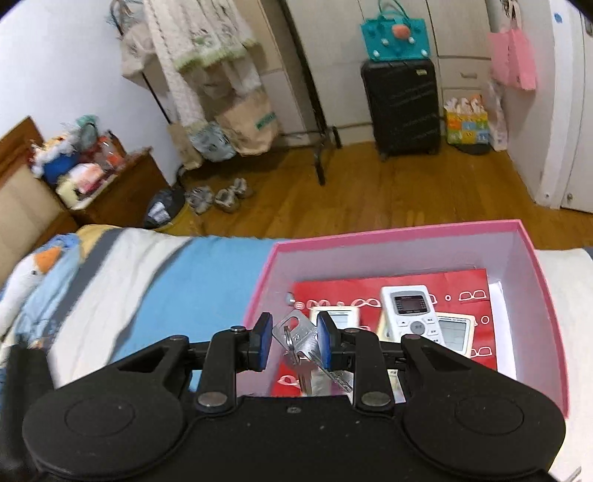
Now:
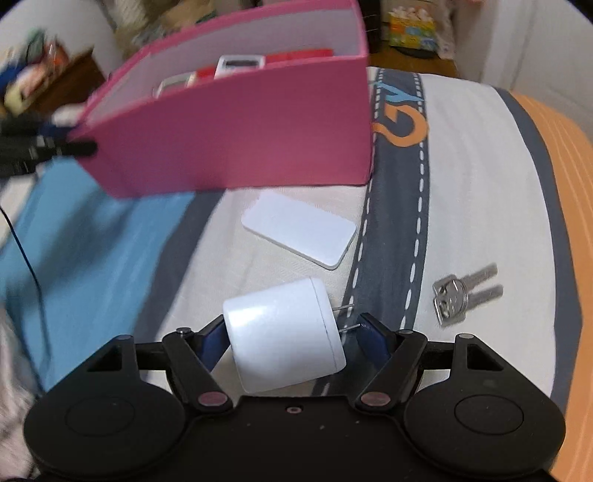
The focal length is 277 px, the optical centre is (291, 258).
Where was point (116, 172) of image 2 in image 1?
hidden
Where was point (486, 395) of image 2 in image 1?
on the gripper
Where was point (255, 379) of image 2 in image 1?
out of view
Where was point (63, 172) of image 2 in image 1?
hidden
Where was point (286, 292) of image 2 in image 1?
out of view
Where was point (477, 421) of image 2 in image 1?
on the gripper
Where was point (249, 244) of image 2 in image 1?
out of view
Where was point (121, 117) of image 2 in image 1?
hidden
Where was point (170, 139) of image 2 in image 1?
hidden
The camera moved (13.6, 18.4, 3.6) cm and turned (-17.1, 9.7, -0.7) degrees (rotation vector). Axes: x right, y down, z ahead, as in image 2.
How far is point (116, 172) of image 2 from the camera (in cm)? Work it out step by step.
In image 1: hidden, so can't triangulate
Depth ~ 22.3 cm
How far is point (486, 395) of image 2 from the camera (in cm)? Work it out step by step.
In image 1: it moves with the camera, so can't triangulate
Depth ~ 5.0 cm
